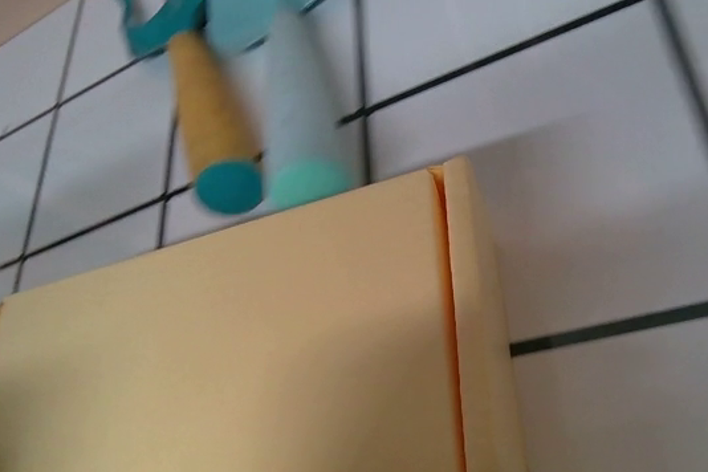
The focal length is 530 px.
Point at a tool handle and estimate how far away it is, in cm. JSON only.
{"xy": [222, 150], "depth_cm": 18.3}
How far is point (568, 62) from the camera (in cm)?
15.9
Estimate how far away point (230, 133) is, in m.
0.191
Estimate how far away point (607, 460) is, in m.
0.120
